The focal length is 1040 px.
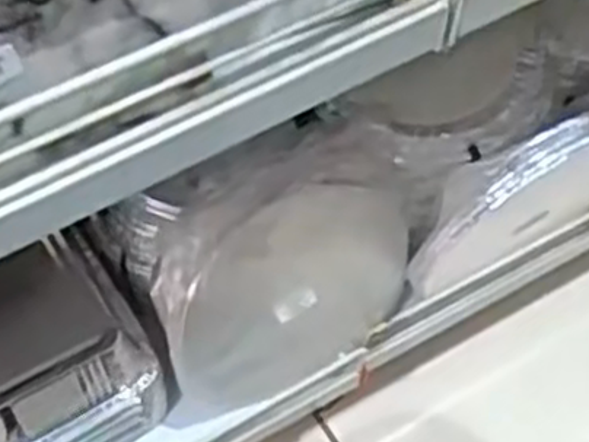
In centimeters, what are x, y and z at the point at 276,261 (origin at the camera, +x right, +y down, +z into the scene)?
(-1.3, 2.9, 73.7)

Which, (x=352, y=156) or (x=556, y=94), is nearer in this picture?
(x=352, y=156)

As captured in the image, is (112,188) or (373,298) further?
(373,298)

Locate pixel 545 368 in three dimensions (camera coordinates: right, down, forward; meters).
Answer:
(0.258, 0.151, 1.062)

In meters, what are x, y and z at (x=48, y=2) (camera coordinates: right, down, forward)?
(-0.087, -0.077, 0.368)

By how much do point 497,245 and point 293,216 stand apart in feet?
0.601

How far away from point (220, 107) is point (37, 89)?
88 mm

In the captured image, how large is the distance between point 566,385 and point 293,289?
0.415 metres

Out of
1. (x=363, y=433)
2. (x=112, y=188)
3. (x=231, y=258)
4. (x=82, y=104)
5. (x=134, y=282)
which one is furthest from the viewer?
(x=363, y=433)

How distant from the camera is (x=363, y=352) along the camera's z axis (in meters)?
0.827

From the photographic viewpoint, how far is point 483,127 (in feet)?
2.526

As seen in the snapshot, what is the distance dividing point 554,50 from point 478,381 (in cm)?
35.9

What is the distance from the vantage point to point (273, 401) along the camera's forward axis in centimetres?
83.4

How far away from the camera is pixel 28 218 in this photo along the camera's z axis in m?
0.442

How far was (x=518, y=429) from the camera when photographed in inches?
40.63

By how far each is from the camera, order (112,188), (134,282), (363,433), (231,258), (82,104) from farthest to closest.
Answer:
1. (363,433)
2. (134,282)
3. (231,258)
4. (112,188)
5. (82,104)

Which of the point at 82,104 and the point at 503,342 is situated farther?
the point at 503,342

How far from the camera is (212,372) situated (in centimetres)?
79.4

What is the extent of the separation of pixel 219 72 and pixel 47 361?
0.348 metres

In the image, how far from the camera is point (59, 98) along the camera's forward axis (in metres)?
0.403

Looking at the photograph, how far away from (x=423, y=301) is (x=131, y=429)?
249mm

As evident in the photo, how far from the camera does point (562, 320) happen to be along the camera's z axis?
108.2 cm

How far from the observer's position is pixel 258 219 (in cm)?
70.9
